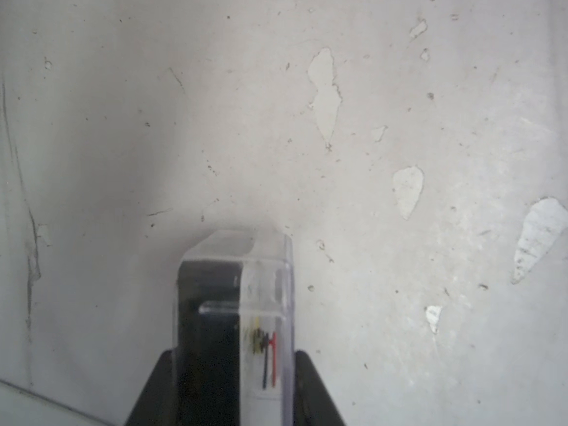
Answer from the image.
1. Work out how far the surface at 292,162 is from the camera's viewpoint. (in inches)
5.4 inches.
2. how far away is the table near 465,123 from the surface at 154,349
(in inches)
6.1 inches.
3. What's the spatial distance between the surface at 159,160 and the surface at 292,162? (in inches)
2.3 inches.
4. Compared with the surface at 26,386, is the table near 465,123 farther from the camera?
No.
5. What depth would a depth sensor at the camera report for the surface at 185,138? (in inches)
5.5 inches.
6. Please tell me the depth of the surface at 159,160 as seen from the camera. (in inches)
5.5 inches.
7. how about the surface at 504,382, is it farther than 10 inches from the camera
No.
